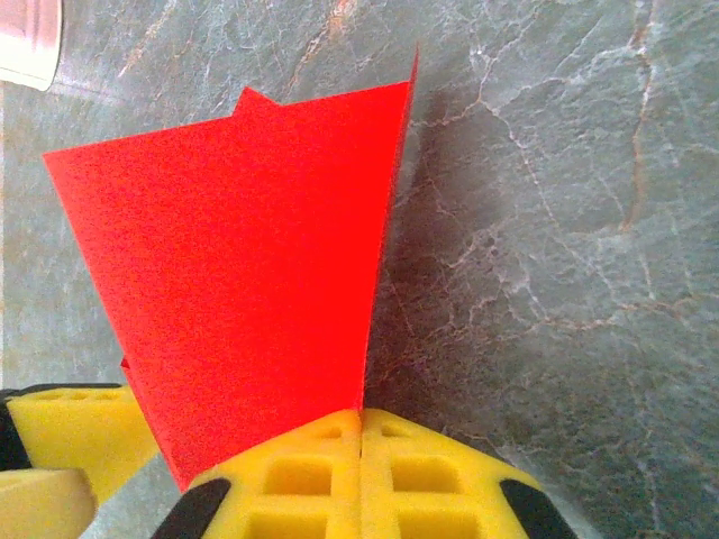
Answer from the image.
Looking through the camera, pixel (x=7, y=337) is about 47.5 centimetres away.
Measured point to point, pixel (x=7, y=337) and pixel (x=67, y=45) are 33.4 centimetres apart.
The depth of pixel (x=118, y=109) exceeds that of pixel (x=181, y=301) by 12.6 centimetres.
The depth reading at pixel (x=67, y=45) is 32.1 centimetres.
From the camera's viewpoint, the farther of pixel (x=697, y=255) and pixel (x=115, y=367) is pixel (x=115, y=367).
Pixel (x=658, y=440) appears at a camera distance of 7.8 centimetres.
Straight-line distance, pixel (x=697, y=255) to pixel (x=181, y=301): 12.3 centimetres.
